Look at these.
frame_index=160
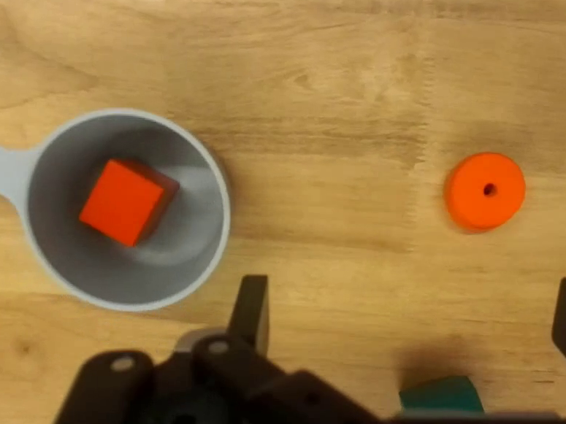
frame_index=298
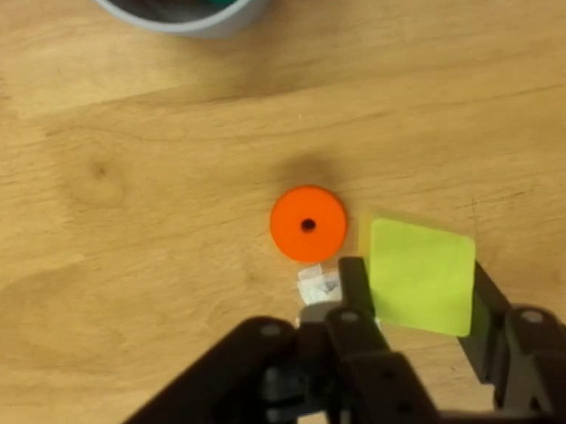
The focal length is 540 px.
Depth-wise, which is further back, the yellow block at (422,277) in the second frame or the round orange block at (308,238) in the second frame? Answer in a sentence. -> Of the yellow block at (422,277) in the second frame and the round orange block at (308,238) in the second frame, the one sitting further away is the round orange block.
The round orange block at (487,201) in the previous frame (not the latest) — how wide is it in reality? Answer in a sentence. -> A gripper closing on the round orange block at (487,201) in the previous frame (not the latest) needs an opening of about 40 millimetres.
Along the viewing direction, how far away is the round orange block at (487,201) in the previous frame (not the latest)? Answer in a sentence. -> From the look of it, the round orange block at (487,201) in the previous frame (not the latest) is 265 millimetres from the camera.
